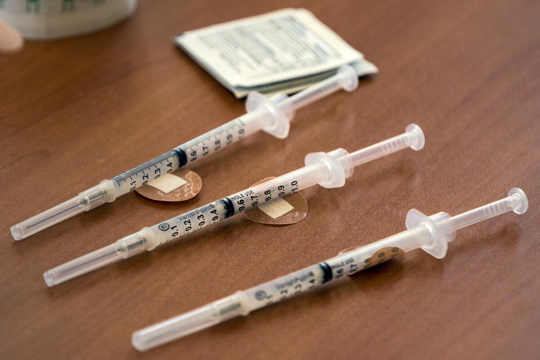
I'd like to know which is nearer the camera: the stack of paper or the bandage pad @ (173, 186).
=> The bandage pad
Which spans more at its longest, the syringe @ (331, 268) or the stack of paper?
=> The syringe
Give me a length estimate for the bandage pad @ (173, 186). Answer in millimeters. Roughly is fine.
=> 24 millimeters
